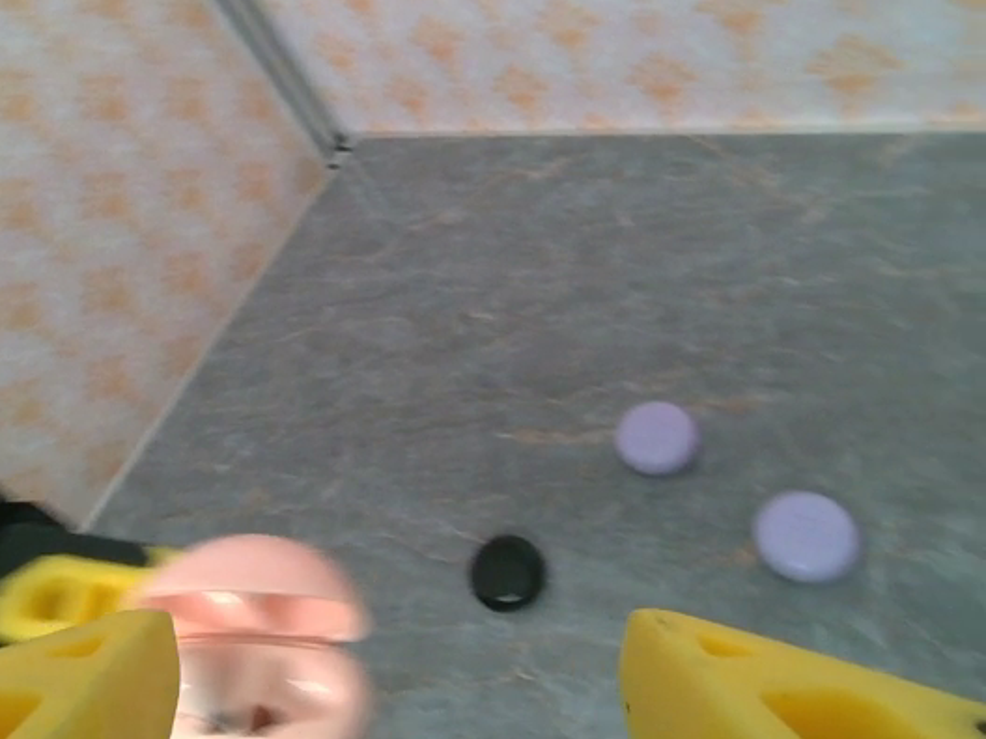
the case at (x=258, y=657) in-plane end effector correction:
1.1 in left / 1.8 in down
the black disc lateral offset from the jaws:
2.7 in right
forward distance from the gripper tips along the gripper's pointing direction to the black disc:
11.3 in
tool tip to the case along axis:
1.5 in
